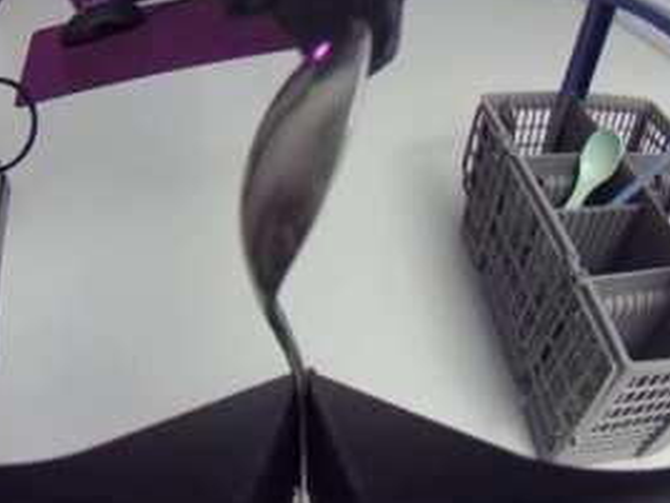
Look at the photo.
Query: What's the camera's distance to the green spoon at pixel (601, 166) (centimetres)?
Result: About 32.1 cm
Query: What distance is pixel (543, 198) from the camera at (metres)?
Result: About 0.284 m
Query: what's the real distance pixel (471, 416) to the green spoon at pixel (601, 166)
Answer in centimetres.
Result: About 17.2 cm
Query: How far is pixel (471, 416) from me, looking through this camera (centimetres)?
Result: About 32.8 cm
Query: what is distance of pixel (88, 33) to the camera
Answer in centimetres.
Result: About 67.5 cm
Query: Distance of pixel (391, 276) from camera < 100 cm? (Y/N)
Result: Y
